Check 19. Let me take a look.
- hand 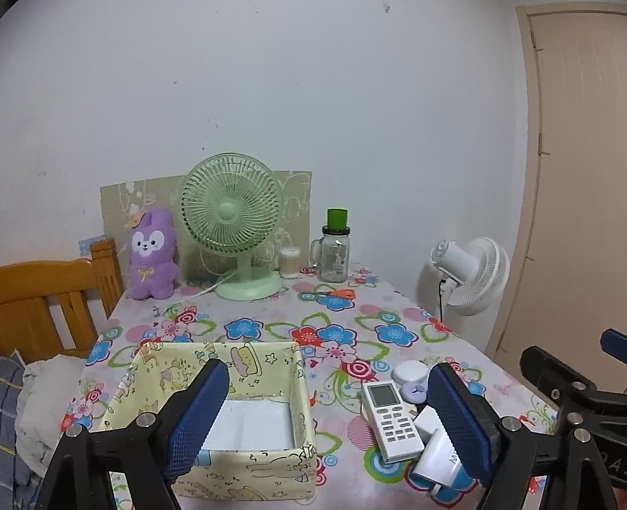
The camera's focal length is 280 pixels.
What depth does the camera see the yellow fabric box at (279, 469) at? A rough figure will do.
0.18 metres
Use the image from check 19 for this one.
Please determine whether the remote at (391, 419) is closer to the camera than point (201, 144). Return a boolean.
True
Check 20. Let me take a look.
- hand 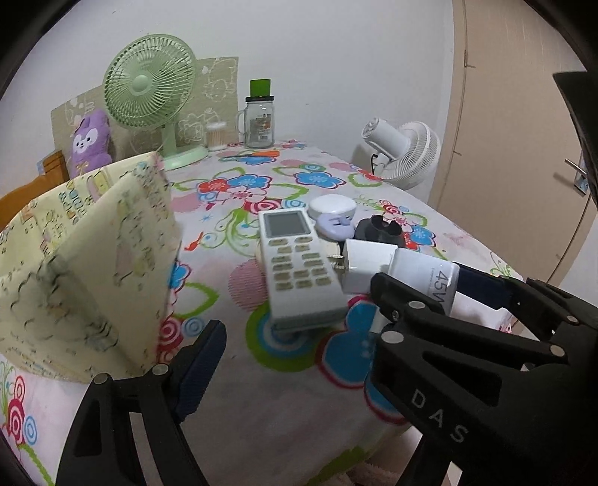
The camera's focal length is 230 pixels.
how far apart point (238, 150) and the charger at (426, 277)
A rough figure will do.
0.55 metres
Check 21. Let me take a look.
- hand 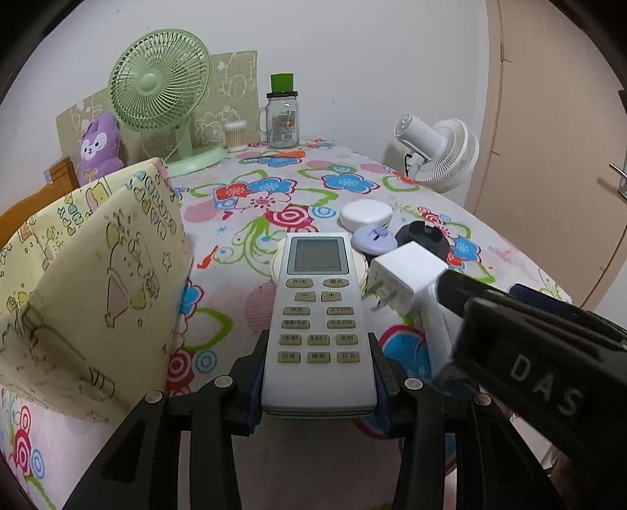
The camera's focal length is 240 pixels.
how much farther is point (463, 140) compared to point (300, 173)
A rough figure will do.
0.18 metres
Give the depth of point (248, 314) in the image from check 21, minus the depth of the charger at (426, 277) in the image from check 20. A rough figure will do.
0.03 metres
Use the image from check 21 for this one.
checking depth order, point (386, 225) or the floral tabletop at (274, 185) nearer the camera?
Point (386, 225)
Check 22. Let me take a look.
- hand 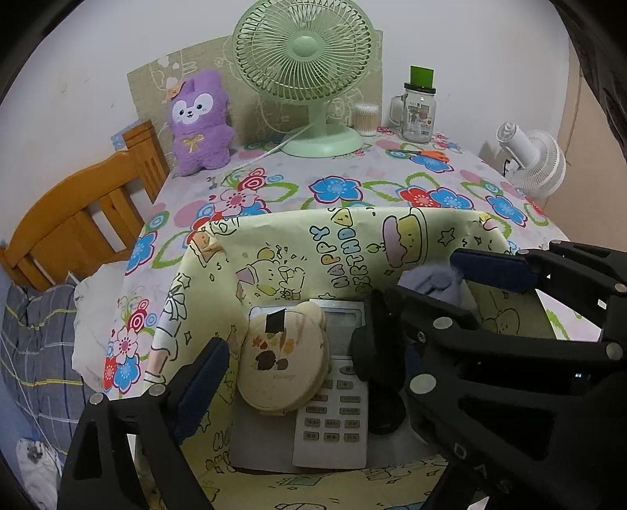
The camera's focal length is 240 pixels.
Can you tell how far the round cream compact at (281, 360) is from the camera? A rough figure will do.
0.15 metres
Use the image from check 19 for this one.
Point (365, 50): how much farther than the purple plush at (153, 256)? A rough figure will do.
0.10 metres
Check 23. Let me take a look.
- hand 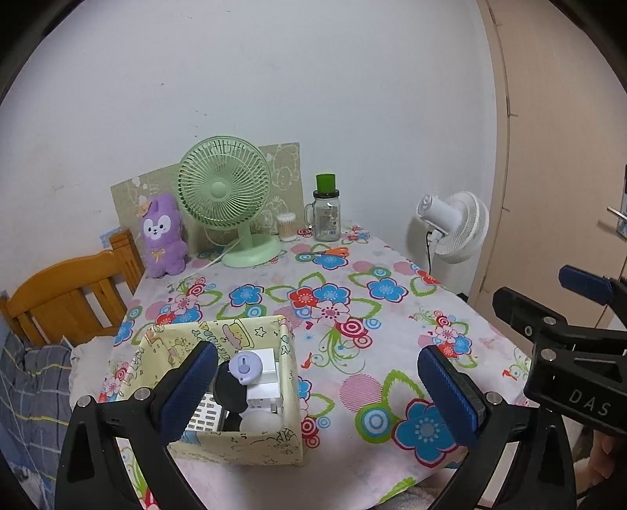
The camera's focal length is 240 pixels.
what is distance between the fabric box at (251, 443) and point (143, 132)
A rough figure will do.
0.76 metres
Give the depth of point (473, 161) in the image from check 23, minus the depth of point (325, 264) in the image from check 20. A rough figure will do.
0.75 metres
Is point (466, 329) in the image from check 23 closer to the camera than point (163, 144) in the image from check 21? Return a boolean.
True
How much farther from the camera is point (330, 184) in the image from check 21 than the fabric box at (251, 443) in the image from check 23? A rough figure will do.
0.17 metres
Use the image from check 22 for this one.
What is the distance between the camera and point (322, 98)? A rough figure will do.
0.32 metres
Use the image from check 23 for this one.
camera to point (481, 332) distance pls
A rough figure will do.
0.35 metres
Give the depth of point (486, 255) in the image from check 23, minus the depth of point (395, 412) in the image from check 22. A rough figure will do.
1.02 metres
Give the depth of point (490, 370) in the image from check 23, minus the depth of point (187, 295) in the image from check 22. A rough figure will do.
0.16 metres
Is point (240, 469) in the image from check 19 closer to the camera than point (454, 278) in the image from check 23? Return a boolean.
True
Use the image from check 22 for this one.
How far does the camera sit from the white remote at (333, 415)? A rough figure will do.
0.13 metres
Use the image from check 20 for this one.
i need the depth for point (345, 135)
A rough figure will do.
0.77 metres
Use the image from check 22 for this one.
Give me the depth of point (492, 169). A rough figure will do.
0.40 metres
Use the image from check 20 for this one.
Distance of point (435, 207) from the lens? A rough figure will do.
1.16 metres
